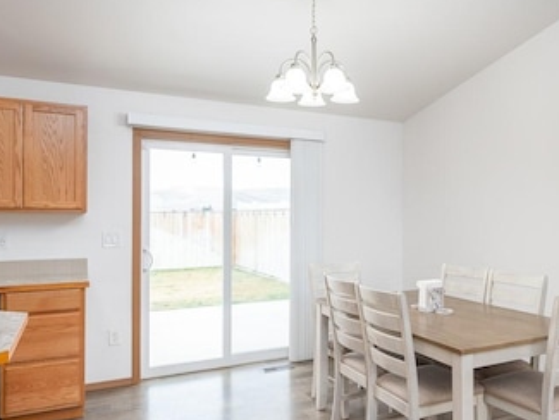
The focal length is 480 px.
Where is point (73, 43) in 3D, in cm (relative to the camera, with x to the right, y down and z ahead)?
(-128, -105, 331)

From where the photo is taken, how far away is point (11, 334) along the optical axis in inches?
73.5

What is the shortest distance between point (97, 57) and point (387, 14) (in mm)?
1973

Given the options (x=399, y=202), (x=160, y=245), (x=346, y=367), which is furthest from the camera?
(x=399, y=202)

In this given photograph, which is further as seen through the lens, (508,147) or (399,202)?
(399,202)

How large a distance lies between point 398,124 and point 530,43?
1.70 metres

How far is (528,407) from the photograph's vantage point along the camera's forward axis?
6.71 ft

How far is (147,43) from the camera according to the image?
3.35m

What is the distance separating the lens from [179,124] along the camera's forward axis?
4.00m

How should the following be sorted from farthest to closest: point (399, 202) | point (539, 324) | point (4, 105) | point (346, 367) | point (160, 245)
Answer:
1. point (399, 202)
2. point (160, 245)
3. point (4, 105)
4. point (346, 367)
5. point (539, 324)

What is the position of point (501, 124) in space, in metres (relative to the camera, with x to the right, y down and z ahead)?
(1.80, -0.69, 3.66)

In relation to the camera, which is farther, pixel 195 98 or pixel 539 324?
pixel 195 98

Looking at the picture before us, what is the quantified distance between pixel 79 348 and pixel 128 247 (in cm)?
89

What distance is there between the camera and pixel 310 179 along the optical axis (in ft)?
14.5

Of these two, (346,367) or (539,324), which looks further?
(346,367)

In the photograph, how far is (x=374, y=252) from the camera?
15.7 feet

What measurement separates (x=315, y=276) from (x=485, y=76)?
217cm

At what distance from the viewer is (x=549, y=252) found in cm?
322

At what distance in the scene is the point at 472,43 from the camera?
11.3ft

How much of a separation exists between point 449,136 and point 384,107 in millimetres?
690

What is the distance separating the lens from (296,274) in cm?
433

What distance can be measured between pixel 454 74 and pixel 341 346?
2.49 metres

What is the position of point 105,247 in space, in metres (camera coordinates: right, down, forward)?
(-1.28, 0.28, 3.89)
